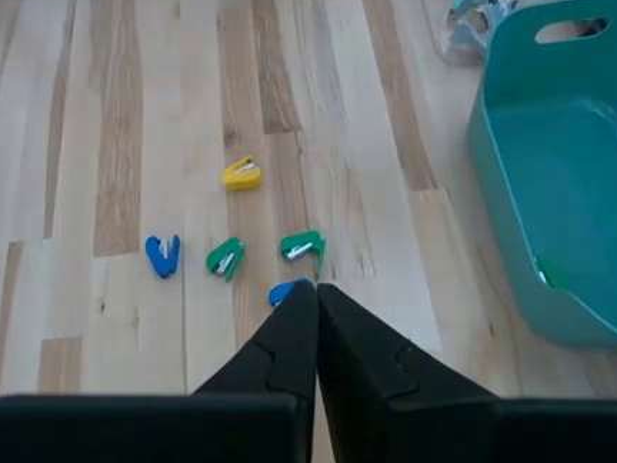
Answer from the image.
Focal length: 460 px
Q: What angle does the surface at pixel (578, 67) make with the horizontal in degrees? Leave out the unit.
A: 86
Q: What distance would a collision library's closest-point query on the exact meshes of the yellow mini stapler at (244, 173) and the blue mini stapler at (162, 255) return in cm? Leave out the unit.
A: 7
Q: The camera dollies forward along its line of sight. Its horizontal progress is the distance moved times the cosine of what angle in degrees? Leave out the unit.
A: 68
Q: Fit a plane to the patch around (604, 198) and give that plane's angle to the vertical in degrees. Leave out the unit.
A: 88
